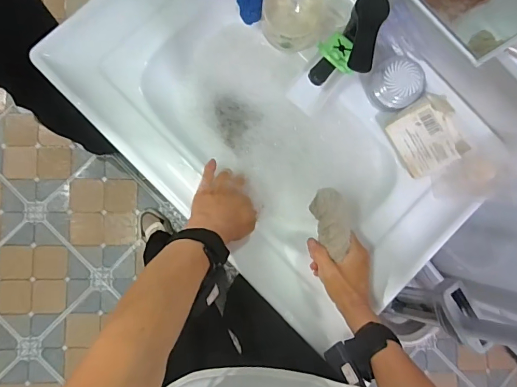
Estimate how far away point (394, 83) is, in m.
0.55
